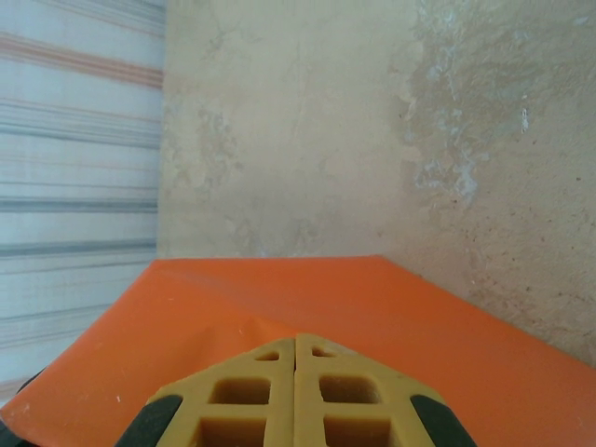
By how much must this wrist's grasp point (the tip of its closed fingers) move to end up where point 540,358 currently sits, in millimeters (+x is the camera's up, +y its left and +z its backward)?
(-28, -109, -69)

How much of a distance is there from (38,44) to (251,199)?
425 millimetres

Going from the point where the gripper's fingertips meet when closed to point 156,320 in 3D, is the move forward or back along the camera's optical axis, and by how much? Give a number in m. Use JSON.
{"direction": "forward", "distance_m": 0.037}

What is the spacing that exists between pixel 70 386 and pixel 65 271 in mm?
576

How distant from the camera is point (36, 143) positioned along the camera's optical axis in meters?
0.550

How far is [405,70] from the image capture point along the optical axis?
9.51 inches

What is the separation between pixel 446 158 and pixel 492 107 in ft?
0.120

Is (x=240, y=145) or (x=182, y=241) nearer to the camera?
(x=240, y=145)

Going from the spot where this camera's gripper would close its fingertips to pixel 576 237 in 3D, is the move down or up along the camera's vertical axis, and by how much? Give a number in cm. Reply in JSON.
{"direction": "up", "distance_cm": 2.7}

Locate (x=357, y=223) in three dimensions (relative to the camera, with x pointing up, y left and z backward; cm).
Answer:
(-0.1, -4.6, -27.8)

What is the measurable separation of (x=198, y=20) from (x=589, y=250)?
1.672ft

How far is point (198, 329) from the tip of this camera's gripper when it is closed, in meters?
0.049

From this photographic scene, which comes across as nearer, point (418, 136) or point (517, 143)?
point (517, 143)

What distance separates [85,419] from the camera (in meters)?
0.114

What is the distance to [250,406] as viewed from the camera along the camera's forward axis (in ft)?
0.200

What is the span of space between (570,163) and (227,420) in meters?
0.190

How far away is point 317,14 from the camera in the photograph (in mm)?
309

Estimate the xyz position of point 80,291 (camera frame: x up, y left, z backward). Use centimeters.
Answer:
(-12.1, 36.9, -62.4)

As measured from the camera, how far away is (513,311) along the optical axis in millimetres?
193

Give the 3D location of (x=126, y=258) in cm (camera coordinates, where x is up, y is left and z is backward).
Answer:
(-6.7, 30.6, -66.0)

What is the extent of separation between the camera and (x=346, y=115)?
11.17 inches

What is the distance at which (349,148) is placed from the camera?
0.927ft

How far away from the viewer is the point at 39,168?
21.95 inches

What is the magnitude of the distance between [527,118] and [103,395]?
0.221 m

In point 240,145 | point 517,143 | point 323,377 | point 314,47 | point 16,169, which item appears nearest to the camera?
point 323,377

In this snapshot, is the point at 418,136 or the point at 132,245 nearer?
the point at 418,136

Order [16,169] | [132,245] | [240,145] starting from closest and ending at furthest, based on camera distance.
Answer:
[240,145]
[16,169]
[132,245]
